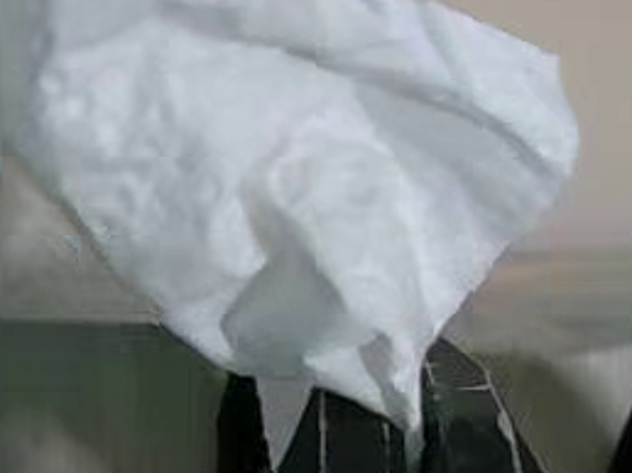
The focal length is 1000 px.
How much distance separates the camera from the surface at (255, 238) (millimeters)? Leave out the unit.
86

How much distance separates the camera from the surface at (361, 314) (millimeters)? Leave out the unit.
84

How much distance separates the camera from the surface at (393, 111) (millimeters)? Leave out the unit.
91

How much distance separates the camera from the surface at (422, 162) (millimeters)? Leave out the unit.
93

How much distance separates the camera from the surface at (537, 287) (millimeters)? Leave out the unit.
277

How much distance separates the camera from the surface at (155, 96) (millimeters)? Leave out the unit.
82

